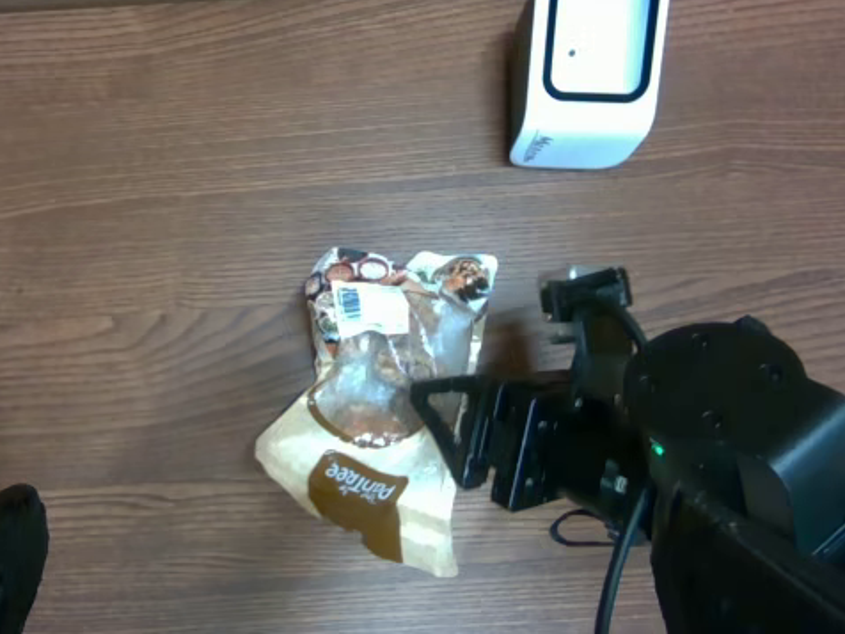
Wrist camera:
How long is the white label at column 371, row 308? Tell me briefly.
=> I make the white label at column 371, row 308 about 4.8 cm.
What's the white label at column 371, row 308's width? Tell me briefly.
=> Just about 3.0 cm.
